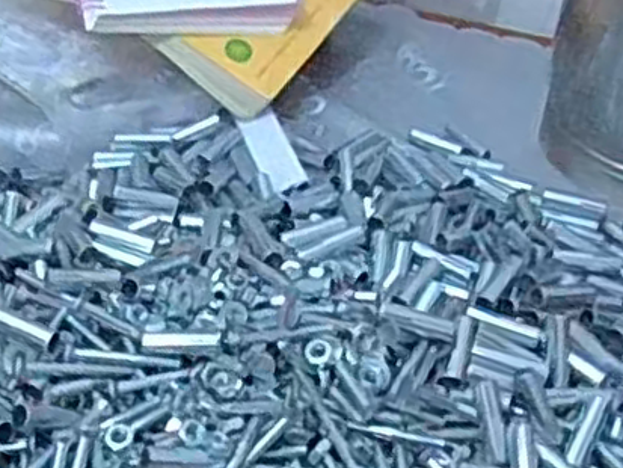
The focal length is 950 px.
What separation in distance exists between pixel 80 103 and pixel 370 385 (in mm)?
322

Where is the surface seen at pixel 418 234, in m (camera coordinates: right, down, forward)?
(0.061, 0.001, 0.552)

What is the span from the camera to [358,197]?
58.4cm

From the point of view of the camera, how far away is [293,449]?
43.7 cm

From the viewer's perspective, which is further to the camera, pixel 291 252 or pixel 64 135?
pixel 64 135

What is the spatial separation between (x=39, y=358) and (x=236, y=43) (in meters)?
0.284

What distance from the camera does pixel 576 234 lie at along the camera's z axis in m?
0.590

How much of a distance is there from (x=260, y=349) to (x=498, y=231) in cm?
17.7

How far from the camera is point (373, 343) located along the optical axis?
1.532 ft

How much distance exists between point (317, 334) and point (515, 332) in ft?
0.360

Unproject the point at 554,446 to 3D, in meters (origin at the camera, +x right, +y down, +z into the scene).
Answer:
(0.116, 0.102, 0.464)

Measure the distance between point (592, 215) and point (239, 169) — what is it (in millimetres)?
223

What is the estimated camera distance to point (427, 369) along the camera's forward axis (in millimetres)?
475

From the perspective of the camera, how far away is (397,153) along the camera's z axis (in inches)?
25.36

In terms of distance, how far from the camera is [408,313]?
0.483 meters

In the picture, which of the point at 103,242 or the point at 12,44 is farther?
the point at 12,44

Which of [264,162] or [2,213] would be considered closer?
[2,213]

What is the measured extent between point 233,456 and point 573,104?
1.159 feet

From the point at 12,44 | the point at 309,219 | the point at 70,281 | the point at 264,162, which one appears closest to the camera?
the point at 70,281

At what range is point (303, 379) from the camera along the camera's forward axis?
1.478 ft

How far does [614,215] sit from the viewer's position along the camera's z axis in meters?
0.612

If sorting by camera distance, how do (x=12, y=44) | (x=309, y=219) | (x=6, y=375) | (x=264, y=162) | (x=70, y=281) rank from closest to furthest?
(x=6, y=375)
(x=70, y=281)
(x=309, y=219)
(x=264, y=162)
(x=12, y=44)

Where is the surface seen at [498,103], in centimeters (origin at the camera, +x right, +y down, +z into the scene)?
(13.8, -9.7, 72.3)
